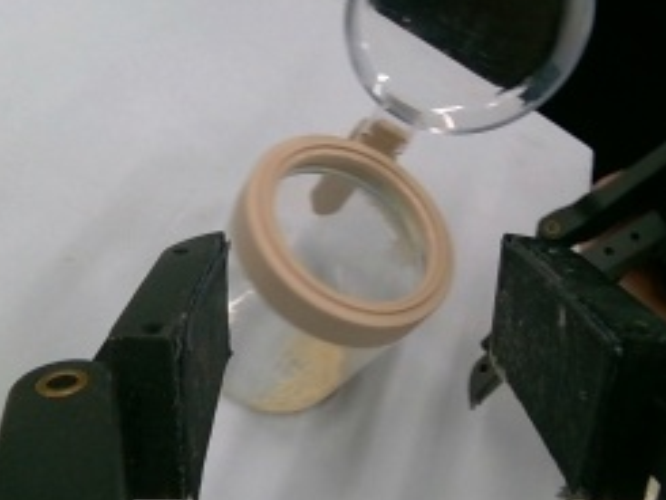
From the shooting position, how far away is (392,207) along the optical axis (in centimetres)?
23.4

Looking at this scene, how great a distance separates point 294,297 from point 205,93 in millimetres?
197

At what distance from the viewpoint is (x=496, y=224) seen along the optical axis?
0.385 metres

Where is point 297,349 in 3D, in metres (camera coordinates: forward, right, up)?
(0.213, -0.013, -0.036)

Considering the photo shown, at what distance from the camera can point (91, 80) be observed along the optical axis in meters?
0.307

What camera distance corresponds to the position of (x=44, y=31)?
31.2cm

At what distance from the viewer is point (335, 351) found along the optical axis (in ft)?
0.684

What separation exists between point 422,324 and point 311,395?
9.1cm

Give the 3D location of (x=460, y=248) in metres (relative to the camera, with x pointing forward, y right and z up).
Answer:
(0.359, 0.076, 0.001)

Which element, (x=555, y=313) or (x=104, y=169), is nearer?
(x=555, y=313)

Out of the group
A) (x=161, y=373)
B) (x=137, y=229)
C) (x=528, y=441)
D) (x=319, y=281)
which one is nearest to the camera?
(x=161, y=373)

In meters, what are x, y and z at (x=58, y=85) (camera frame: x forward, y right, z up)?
(0.296, -0.141, 0.084)

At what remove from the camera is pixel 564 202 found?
43.0 centimetres

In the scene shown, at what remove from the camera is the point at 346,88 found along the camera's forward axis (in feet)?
1.294

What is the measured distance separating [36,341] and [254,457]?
0.326 ft

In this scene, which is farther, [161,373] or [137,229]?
[137,229]

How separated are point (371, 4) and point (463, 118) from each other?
53 millimetres

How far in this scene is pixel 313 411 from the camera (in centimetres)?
26.1

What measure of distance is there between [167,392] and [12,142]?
242mm

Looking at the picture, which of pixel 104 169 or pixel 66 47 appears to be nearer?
pixel 104 169

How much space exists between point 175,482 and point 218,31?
34.4cm

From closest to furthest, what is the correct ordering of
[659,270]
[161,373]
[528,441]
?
[161,373], [659,270], [528,441]

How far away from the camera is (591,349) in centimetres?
7.6
